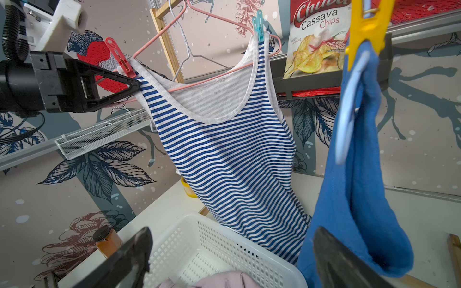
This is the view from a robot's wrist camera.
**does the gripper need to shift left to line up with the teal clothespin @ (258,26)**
nope

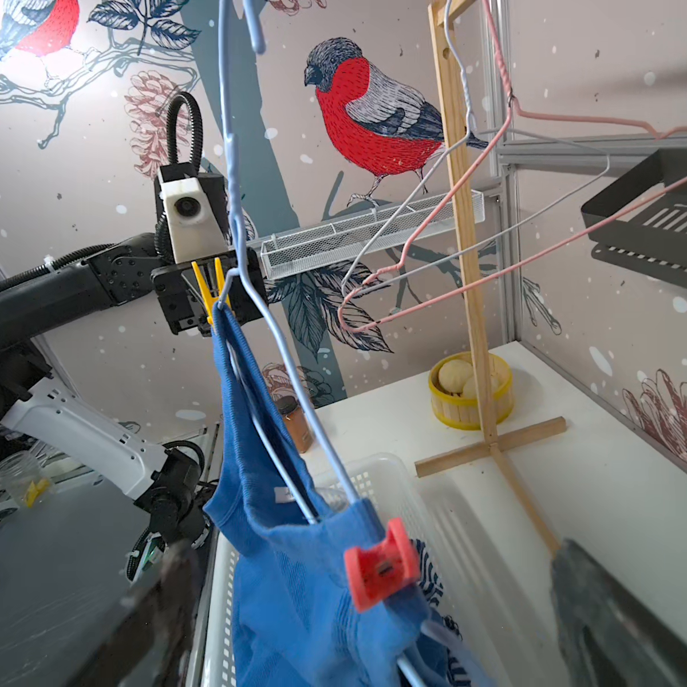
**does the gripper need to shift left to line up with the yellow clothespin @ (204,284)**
yep

